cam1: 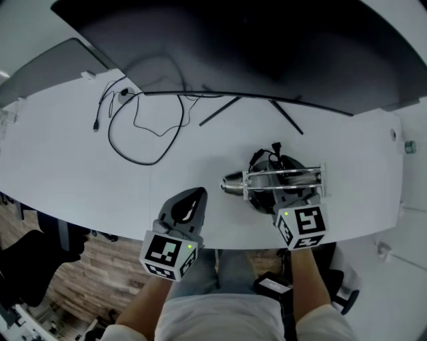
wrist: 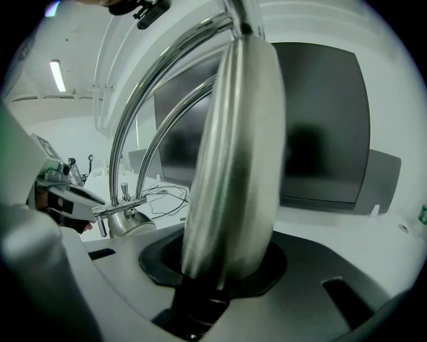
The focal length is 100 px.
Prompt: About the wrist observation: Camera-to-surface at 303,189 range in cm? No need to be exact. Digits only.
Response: 16

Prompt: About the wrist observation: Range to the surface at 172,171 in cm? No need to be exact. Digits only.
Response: 35

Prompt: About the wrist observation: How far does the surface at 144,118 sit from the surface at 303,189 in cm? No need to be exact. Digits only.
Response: 172

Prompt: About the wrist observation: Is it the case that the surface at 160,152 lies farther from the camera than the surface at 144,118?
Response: no

